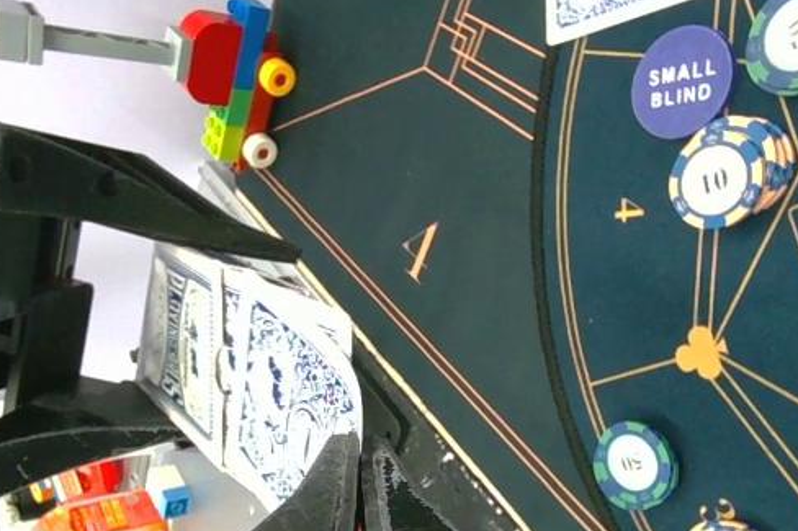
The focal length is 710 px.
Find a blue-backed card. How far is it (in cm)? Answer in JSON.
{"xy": [183, 312], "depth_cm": 23.9}
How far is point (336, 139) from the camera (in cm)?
54.1
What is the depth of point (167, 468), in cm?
88.8
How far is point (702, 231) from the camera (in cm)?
31.4
